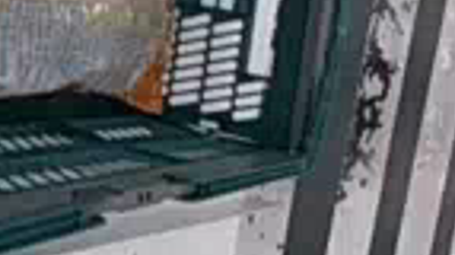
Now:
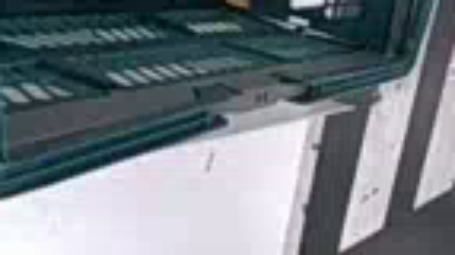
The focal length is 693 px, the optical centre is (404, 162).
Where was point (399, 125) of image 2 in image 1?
[366, 222]
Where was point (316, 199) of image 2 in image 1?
out of view
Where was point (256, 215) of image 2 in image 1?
out of view
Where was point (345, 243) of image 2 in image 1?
out of view
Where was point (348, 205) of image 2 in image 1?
out of view
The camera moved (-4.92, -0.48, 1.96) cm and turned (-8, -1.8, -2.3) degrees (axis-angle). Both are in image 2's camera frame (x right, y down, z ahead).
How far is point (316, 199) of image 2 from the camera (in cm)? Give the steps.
Match in image 1: out of view, so can't triangulate
Depth by eye ≈ 244.5 cm
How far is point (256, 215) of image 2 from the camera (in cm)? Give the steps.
Match in image 1: out of view, so can't triangulate
Depth by eye ≈ 63.2 cm
